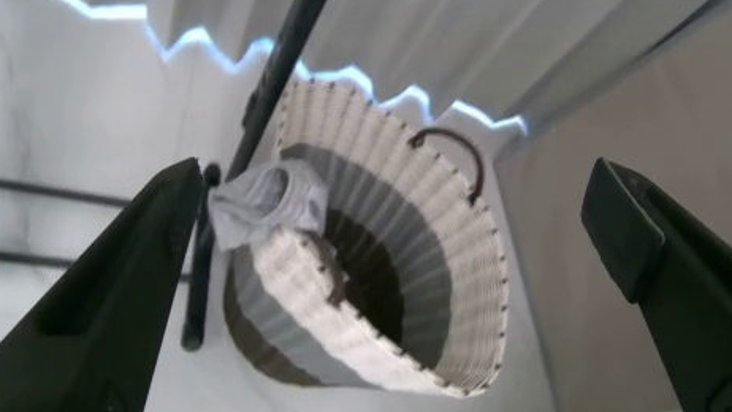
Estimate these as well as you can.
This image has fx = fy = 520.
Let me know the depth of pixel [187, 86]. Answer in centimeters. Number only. 123.1
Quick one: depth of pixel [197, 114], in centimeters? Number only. 120.7
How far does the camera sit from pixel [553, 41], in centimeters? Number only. 133.0
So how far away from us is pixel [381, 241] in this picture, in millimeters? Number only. 1046
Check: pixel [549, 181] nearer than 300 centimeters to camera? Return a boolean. True
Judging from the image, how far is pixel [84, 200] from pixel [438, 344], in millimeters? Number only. 734
